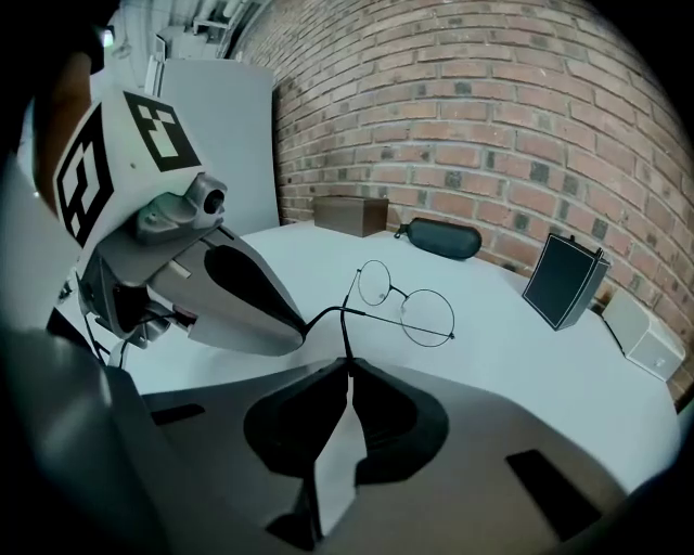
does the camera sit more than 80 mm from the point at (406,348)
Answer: yes
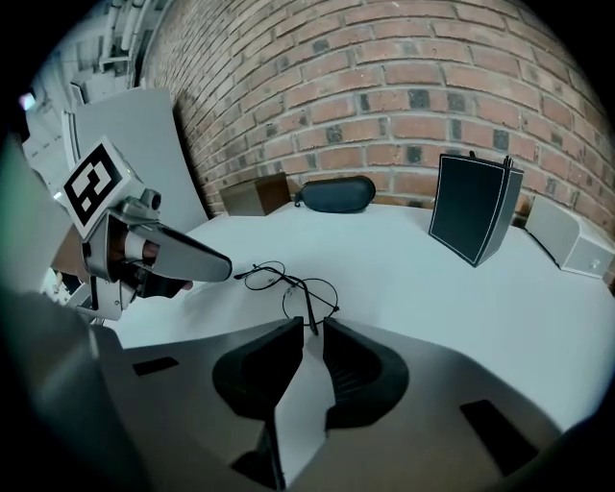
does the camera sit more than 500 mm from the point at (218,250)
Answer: no
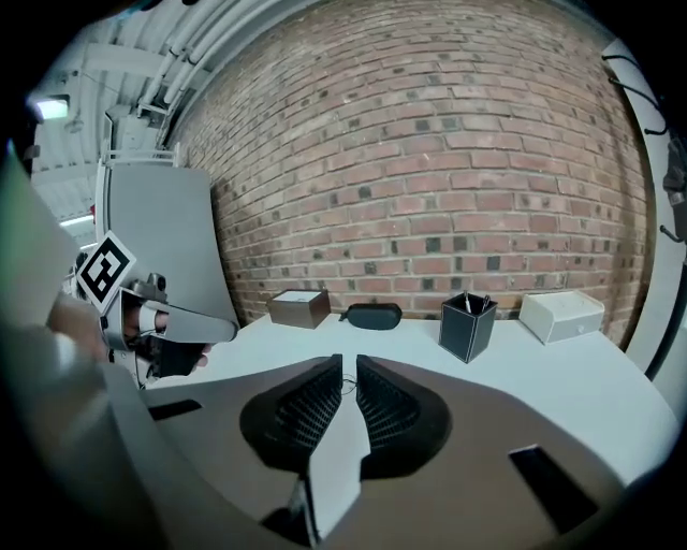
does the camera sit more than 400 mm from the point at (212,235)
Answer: yes
